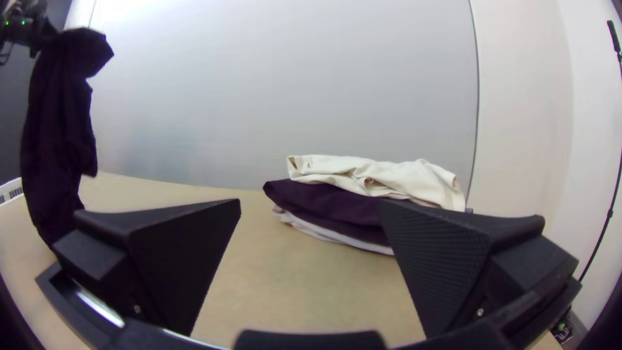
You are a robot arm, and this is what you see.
From this vantage point, how far off is the spot at 151,194? Reply in plain English.

Somewhere near 47.4cm.

From this vantage point, how far off is the spot at 457,204? Reply in plain English.

Somewhere near 28.3cm.

From this vantage point, how far off is the spot at 339,194? Reply in plain English.

Somewhere near 34.4cm.

From this vantage point, how far off is the spot at 154,50? Reply in plain English.

Somewhere near 63.2cm.

From this vantage point, how far off is the spot at 201,116? Reply in plain English.

Somewhere near 67.4cm.

From this vantage point, how far off is the spot at 176,107? Reply in plain English.

Somewhere near 66.9cm.

